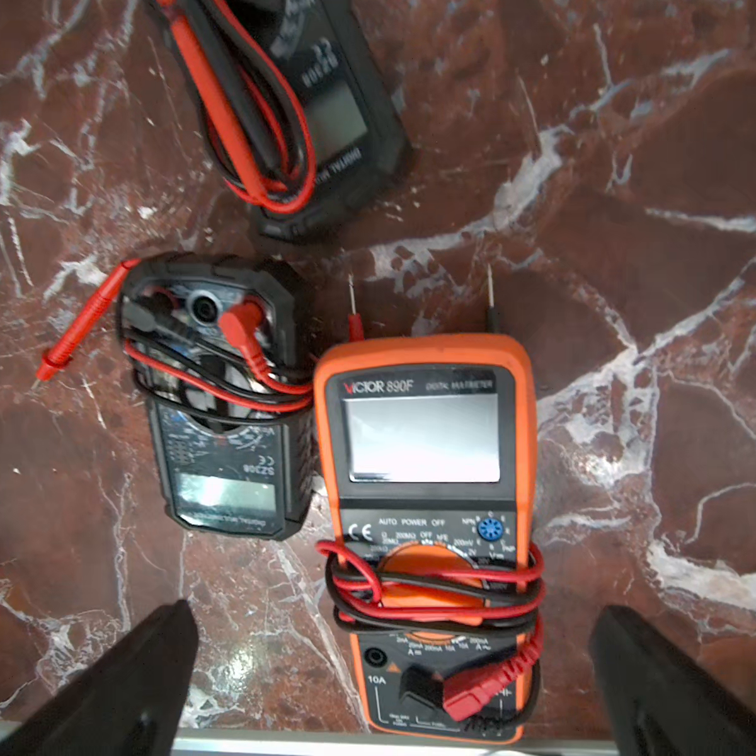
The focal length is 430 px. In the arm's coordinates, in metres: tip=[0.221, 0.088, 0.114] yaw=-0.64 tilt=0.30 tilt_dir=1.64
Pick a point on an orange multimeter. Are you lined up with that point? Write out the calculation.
Orange multimeter: pixel (422, 458)
Going straight down, the gripper lands at: (428, 480)
Gap right in the image ≈ -0.003 m
Gap up in the image ≈ 0.008 m
Image right, in the arm's axes = (cos(yaw), sin(yaw)) = (cos(-0.64), sin(-0.64)) = (0.802, -0.597)
Image up, in the arm's axes = (-sin(yaw), cos(yaw)) = (0.597, 0.802)
Move = gap right · image right + gap up · image up = -0.003 · (0.802, -0.597) + 0.008 · (0.597, 0.802) = (0.002, 0.008) m
Goal = tip + move = (0.221, 0.088) + (0.002, 0.008) = (0.223, 0.096) m
Distance to move = √(0.002² + 0.008²) = 0.008 m
Lined up (within 0.02 m)? 0.008 < 0.02, so yes
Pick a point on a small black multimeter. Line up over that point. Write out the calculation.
Small black multimeter: pixel (225, 418)
Going straight down, the gripper lands at: (428, 480)
Gap right in the image ≈ -0.081 m
Gap up in the image ≈ 0.017 m
Image right, in the arm's axes = (cos(yaw), sin(yaw)) = (cos(-0.64), sin(-0.64)) = (0.802, -0.597)
Image up, in the arm's axes = (-sin(yaw), cos(yaw)) = (0.597, 0.802)
Move = gap right · image right + gap up · image up = -0.081 · (0.802, -0.597) + 0.017 · (0.597, 0.802) = (-0.055, 0.062) m
Goal = tip + move = (0.221, 0.088) + (-0.055, 0.062) = (0.166, 0.150) m
Distance to move = √((-0.055)² + 0.062²) = 0.083 m
Lined up before moving (within 0.02 m)? 0.083 ≥ 0.02, so no
